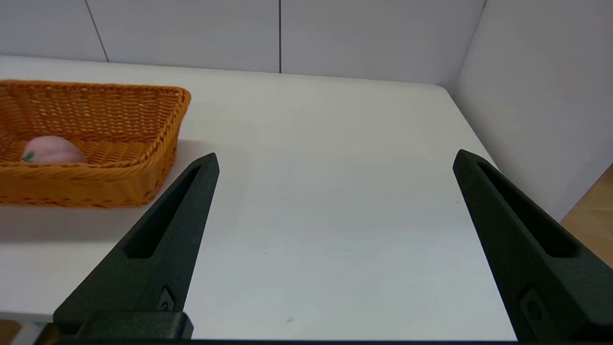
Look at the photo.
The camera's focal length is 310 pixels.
### What's the distance to the point at (203, 314) from the camera position?
~11.1 inches

### What's the distance to the point at (390, 35) from the camera position?
~25.0 inches

### What's the distance to the point at (266, 111) from the camera position?
~22.7 inches

### What's the distance to the point at (521, 82) from the camera position?
~17.8 inches

